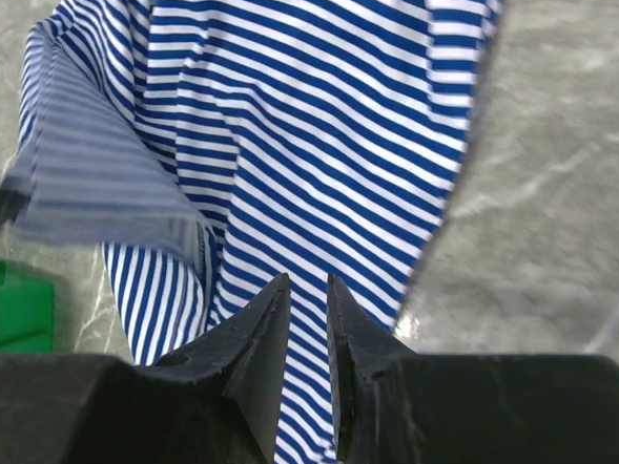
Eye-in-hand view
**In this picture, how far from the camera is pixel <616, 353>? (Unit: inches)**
7.0 in

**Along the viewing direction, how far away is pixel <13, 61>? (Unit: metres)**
0.343 m

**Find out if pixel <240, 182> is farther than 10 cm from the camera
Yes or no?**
yes

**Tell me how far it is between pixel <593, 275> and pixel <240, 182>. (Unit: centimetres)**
18.4 cm

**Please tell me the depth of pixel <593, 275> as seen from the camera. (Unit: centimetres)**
17.8 cm

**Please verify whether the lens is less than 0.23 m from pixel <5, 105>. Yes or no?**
no

